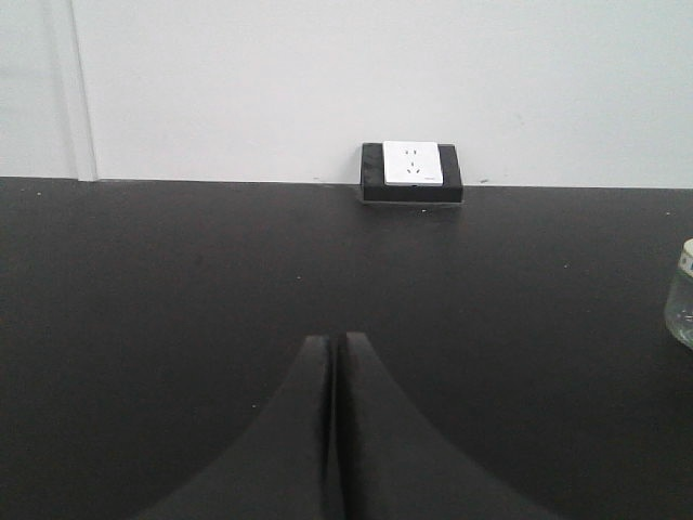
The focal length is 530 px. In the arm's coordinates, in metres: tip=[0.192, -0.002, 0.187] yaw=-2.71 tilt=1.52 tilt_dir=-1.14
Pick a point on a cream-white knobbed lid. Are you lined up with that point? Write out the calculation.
Cream-white knobbed lid: pixel (687, 255)
Where the gripper would land if lowered vertically: below the picture
Offset right in the picture ≈ 0.289 m
Offset up in the picture ≈ 0.281 m
Picture right, in the arm's axes = (cos(yaw), sin(yaw)) = (cos(-2.71), sin(-2.71)) = (-0.908, -0.418)
Picture up, in the arm's axes = (-sin(yaw), cos(yaw)) = (0.418, -0.908)
Move = offset right × picture right + offset up × picture up = 0.289 × (-0.908, -0.418) + 0.281 × (0.418, -0.908) = (-0.145, -0.376) m
Target = tip + move = (0.192, -0.002) + (-0.145, -0.376) = (0.047, -0.378) m
Distance to move = √((-0.145)² + (-0.376)²) = 0.403 m
Lined up (within 0.02 m)? 0.403 ≥ 0.02, so no
